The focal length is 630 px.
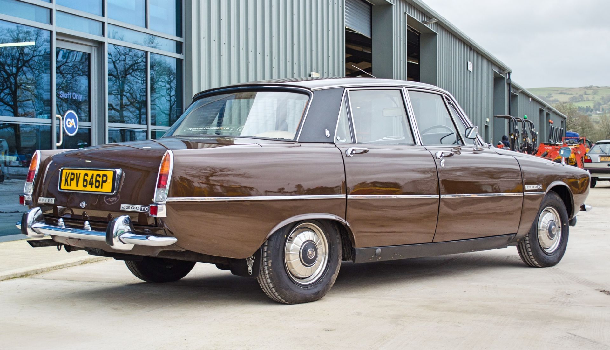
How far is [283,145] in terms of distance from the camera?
14.1 feet

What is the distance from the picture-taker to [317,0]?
14500mm

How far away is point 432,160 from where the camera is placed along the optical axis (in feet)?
16.6

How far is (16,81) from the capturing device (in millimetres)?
8242

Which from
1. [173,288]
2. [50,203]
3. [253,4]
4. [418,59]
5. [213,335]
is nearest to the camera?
[213,335]

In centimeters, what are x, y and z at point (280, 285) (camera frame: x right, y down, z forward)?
(-16, 73, 419)

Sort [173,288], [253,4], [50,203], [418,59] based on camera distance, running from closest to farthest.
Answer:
1. [50,203]
2. [173,288]
3. [253,4]
4. [418,59]

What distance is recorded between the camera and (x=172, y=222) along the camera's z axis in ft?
12.2

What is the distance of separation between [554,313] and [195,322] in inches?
91.9

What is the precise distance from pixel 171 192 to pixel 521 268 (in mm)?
3806

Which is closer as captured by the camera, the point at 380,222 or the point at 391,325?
the point at 391,325

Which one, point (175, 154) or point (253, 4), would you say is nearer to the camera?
point (175, 154)

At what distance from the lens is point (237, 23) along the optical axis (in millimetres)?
11461

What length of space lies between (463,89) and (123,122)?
19570mm

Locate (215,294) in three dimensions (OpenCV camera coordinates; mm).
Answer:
(-679, 900, 4797)

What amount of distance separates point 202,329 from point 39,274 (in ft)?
9.67

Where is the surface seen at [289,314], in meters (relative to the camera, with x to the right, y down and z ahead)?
(-0.10, 0.89, 4.07)

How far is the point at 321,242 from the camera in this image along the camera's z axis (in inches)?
175

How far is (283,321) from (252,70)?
8530 millimetres

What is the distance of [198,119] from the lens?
16.4 ft

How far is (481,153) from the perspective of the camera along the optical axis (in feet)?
18.3

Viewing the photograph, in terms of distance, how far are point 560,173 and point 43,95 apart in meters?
6.57
